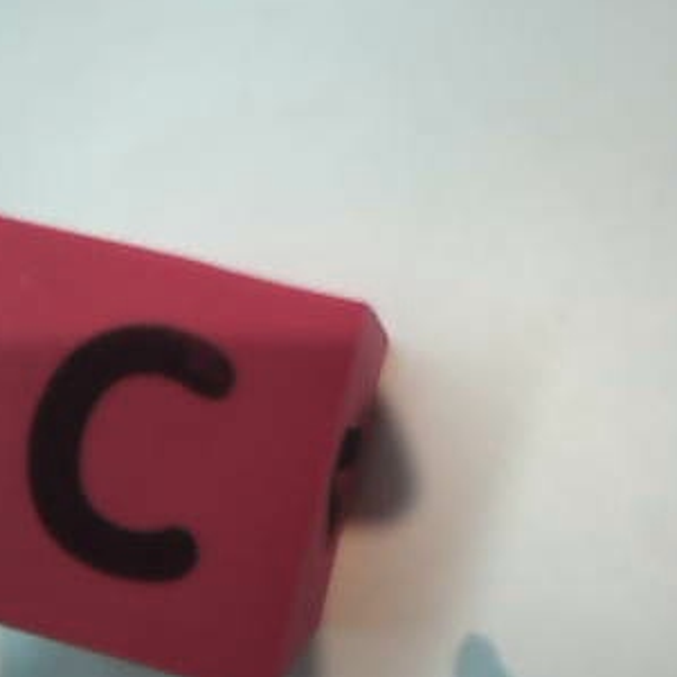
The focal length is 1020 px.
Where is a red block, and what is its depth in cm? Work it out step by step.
Location: (140, 471)
Edge pixels: (94, 648), (191, 262)
Apparent span = √((191 - 94)² + (648 - 262)²) = 398 px
True span ≈ 4.9 cm
Distance = focal length × true span / apparent span = 1020 × 4.9 / 398 = 12.6 cm
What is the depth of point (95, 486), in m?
0.126
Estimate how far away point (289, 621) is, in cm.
12.4
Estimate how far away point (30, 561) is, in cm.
12.7
